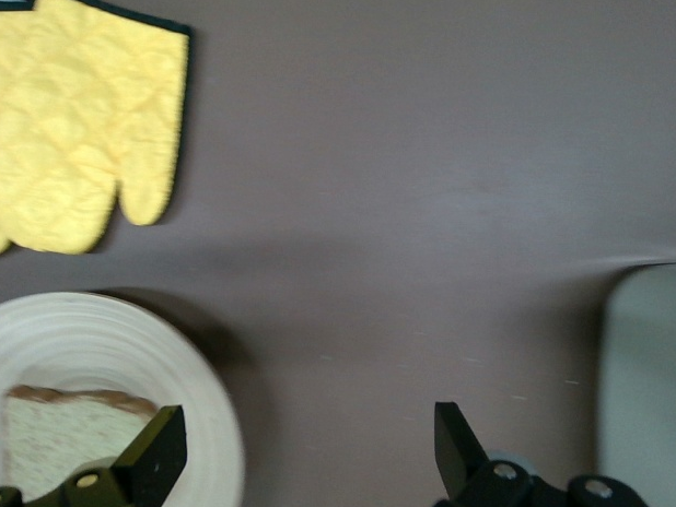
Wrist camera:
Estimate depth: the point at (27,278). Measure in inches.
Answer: 15.8 inches.
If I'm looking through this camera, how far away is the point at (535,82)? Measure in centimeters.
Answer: 36.5 centimeters.
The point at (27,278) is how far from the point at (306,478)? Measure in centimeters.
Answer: 32.8 centimeters.
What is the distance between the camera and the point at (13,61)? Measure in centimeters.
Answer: 37.6 centimeters.
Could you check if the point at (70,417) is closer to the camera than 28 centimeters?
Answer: No.
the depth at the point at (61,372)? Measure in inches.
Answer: 15.1 inches.
